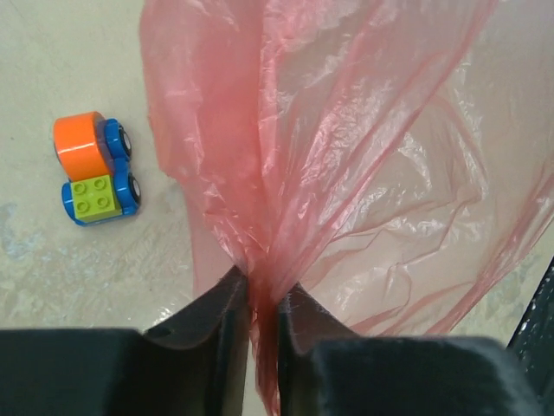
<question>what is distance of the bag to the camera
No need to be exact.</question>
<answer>31 cm</answer>
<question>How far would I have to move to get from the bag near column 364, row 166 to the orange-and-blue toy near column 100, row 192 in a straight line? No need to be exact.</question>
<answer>23 cm</answer>
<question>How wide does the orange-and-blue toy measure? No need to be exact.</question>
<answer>5 cm</answer>
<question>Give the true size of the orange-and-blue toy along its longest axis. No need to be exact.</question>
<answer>9 cm</answer>
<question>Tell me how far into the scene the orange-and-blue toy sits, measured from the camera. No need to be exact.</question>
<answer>28 cm</answer>
